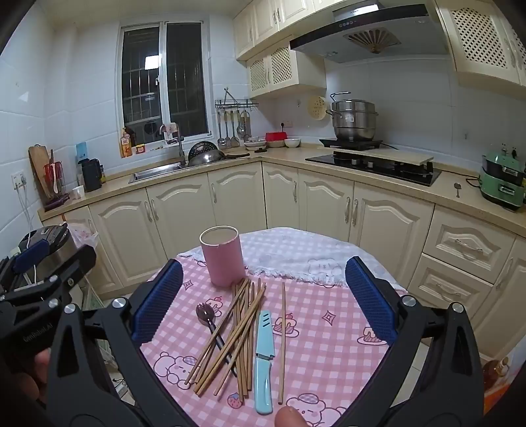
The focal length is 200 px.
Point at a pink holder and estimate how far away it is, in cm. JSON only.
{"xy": [223, 259], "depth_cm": 37.6}
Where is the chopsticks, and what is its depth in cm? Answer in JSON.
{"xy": [240, 332], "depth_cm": 27.8}
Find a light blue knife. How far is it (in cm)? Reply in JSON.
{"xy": [264, 355], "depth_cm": 23.8}
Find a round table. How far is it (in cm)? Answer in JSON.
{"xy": [329, 315], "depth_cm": 30.7}
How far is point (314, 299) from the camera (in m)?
0.350
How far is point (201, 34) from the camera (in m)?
1.471
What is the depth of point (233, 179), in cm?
144.7
